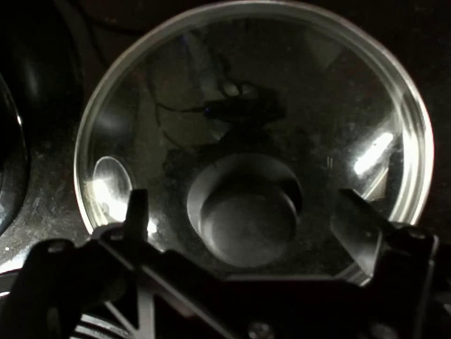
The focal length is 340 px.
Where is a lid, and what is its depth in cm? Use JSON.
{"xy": [256, 112], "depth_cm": 19.9}
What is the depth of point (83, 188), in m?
0.221
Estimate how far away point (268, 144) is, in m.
0.202
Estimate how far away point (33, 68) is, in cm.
20.4
